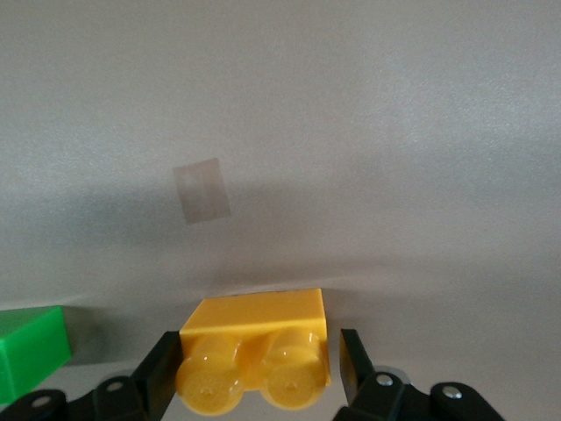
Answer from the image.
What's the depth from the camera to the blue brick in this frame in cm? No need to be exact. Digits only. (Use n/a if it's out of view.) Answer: n/a
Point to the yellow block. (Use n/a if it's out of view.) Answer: (256,350)
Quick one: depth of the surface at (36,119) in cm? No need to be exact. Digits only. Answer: 17
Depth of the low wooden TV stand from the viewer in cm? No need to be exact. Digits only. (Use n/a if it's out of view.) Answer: n/a
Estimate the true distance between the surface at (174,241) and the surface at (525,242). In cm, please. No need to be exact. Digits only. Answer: 18
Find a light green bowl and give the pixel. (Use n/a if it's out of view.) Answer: n/a
